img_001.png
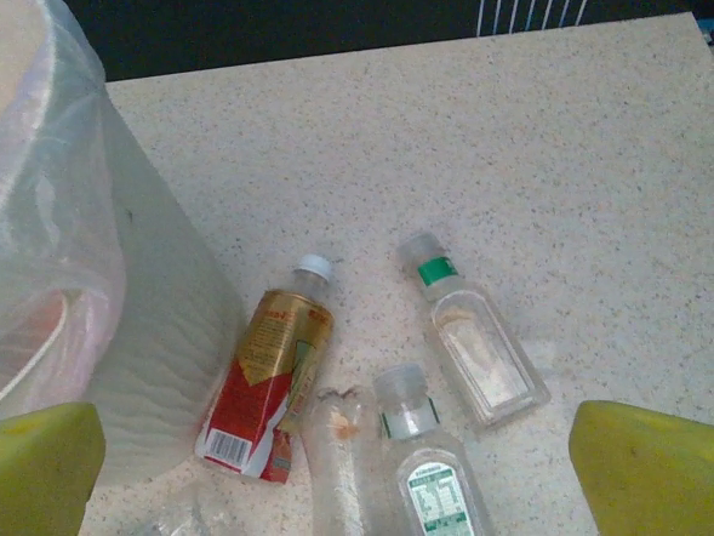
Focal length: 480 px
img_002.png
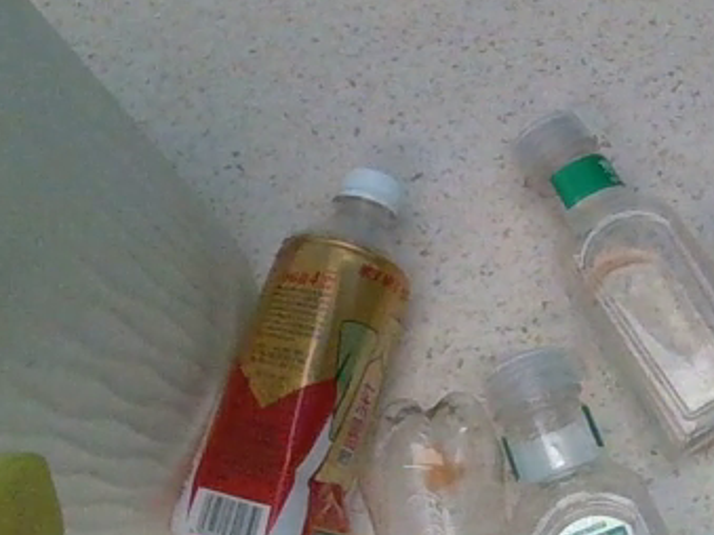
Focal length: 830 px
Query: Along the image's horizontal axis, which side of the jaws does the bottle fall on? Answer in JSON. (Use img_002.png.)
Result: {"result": "right"}
